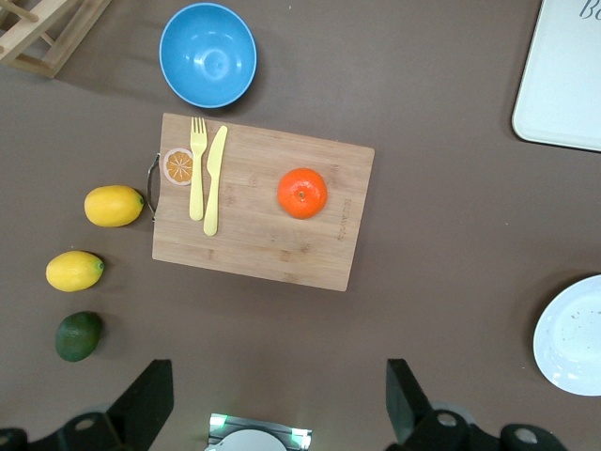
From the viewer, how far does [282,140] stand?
55.8 centimetres

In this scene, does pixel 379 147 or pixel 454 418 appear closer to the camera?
pixel 454 418

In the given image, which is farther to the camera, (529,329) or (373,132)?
(529,329)

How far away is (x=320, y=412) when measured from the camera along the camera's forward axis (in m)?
0.67

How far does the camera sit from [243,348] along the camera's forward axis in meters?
0.65

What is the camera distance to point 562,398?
26.04 inches

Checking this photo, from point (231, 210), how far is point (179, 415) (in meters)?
0.41

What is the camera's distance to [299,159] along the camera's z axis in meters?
0.56

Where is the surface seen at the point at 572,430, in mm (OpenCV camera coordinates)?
(501, 375, 675)

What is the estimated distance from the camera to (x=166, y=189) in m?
0.58

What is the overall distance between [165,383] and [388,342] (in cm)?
55.6

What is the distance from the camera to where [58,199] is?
59.3 centimetres

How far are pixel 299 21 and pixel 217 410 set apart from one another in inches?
26.72

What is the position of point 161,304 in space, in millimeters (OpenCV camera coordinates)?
(-248, 131, 631)

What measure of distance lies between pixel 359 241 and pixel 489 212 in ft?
0.71

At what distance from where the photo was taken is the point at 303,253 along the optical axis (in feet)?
1.96

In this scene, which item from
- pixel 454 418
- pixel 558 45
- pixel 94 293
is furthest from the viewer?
pixel 94 293
